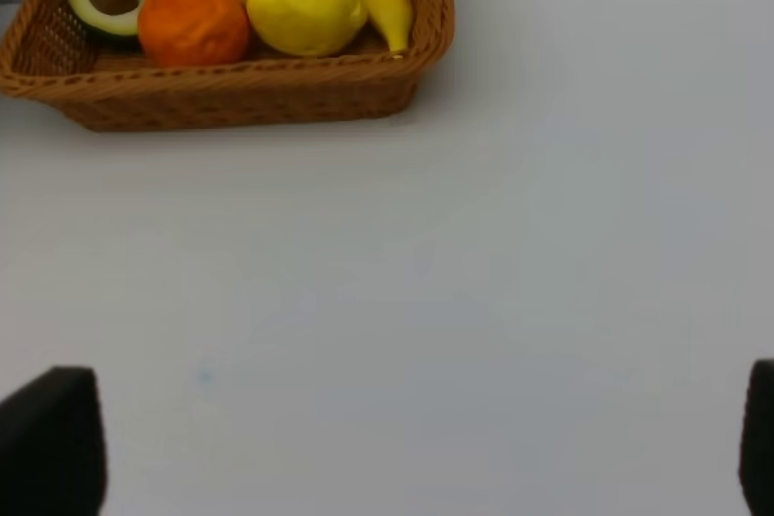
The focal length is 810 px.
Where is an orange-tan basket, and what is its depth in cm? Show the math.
Pixel: (243, 101)
Endpoints: (3, 39), (453, 6)
Span in the image = sqrt((453 - 3)^2 + (39 - 6)^2) = 451 px
Real span: about 29.6 cm
Depth = focal length * real span / span in the image = 810 * 29.6 / 451 = 53.2 cm
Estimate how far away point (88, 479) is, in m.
0.114
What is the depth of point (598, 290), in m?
0.445
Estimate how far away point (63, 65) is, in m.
0.577
